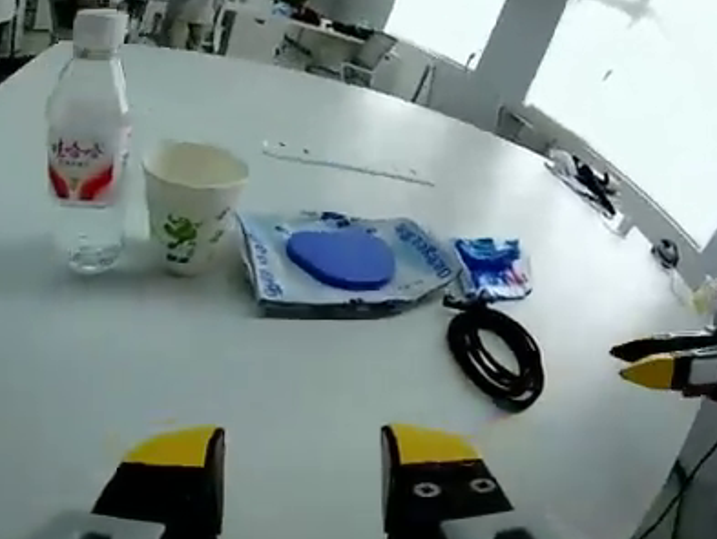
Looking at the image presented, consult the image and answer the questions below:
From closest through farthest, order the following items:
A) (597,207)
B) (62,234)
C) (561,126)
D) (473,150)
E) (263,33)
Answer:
(62,234)
(473,150)
(597,207)
(561,126)
(263,33)

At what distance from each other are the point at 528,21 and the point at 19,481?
11.505ft

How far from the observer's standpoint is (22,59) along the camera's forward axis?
1.994 metres

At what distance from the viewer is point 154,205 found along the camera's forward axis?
224 millimetres

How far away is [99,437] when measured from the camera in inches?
6.12

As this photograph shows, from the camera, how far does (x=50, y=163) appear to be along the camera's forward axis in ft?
0.544

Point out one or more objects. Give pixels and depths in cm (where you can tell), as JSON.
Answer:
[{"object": "coiled black cable", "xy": [497, 353]}, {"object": "blue disc", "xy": [343, 262], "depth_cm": 33.6}, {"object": "paper cup", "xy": [192, 205], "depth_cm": 22.2}, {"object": "water bottle", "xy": [86, 139]}, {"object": "small blue-and-pink packet", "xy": [493, 264], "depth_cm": 44.6}]

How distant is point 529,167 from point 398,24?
3568 mm

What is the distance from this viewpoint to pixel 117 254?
239 mm

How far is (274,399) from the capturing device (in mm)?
224

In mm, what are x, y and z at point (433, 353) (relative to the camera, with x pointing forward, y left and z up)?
(313, -63, -70)

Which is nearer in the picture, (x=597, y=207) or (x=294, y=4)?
(x=597, y=207)

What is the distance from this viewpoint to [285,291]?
284 mm

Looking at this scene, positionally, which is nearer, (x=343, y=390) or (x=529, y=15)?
(x=343, y=390)

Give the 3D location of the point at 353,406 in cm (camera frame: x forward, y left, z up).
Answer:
(24.4, 0.2, -9.0)

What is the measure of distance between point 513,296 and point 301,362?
0.290 meters

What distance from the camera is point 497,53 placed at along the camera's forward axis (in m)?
2.756

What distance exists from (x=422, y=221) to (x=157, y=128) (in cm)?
36.4
